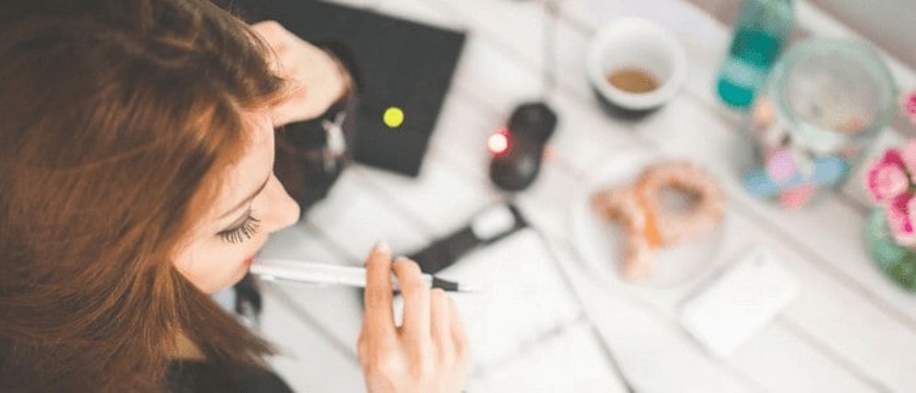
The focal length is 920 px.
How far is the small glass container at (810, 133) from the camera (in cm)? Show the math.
Edge pixels: (806, 38), (806, 203)
Actual span ≈ 14.4 cm
Span in the image = 203 − 38 = 165 px
Distance from the camera = focal length × actual span ÷ span in the image = 920 × 14.4 ÷ 165 = 80.3 cm
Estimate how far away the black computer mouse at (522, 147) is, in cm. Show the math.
Edge pixels: (536, 101), (502, 191)
Actual span ≈ 9.0 cm
Span in the image = √((536 − 502)² + (191 − 101)²) = 96 px
Distance from the camera = focal length × actual span ÷ span in the image = 920 × 9.0 ÷ 96 = 86.2 cm
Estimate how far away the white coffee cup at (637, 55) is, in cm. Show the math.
Edge pixels: (634, 16), (634, 119)
Actual span ≈ 9.5 cm
Span in the image = 119 − 16 = 103 px
Distance from the camera = focal length × actual span ÷ span in the image = 920 × 9.5 ÷ 103 = 84.9 cm
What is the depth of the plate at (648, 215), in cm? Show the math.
Edge pixels: (571, 224), (723, 224)
Actual span ≈ 14.1 cm
Span in the image = 723 − 571 = 152 px
Distance from the camera = focal length × actual span ÷ span in the image = 920 × 14.1 ÷ 152 = 85.3 cm
